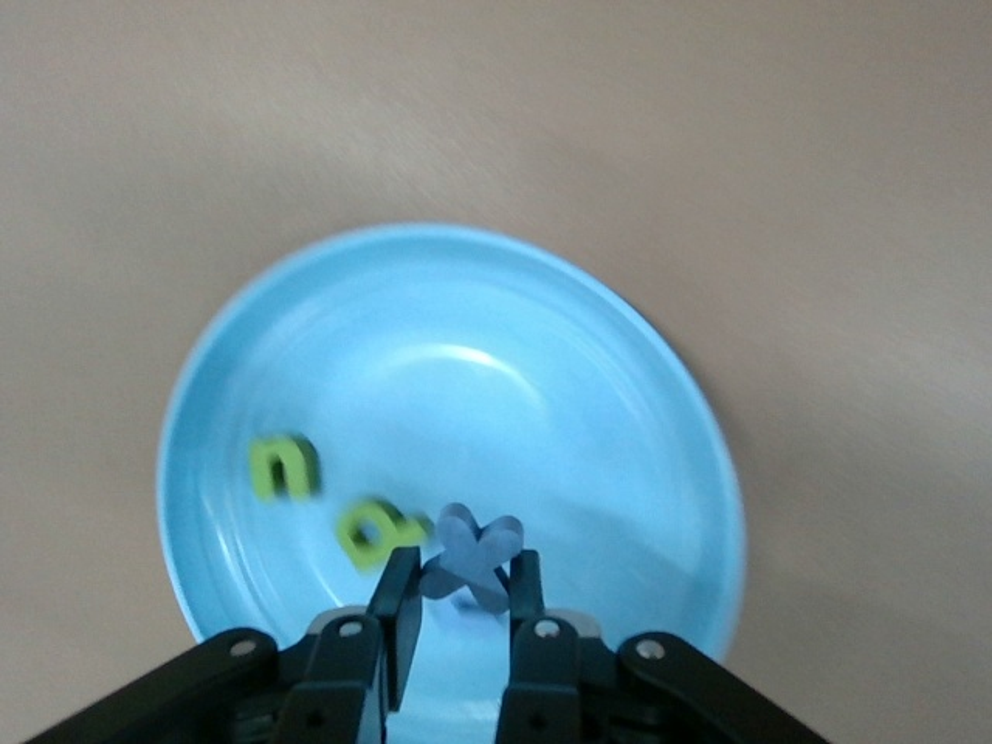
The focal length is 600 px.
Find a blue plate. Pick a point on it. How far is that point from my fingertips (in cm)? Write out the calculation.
Where the fingertips would meet: pixel (463, 605), depth: about 16.4 cm
Blue plate: pixel (450, 365), depth: about 21.3 cm
Ahead = object depth - fingertip depth = 21.3 - 16.4 = 4.9 cm
Right of the fingertips: about -0.8 cm
Down from the fingertips: about -6.7 cm
Total distance = sqrt(ahead^2 + right^2 + down^2) = sqrt(4.9^2 + (-0.8)^2 + (-6.7)^2) = 8.3 cm
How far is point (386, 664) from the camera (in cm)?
12.4
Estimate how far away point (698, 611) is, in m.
0.187
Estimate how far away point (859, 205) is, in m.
0.188
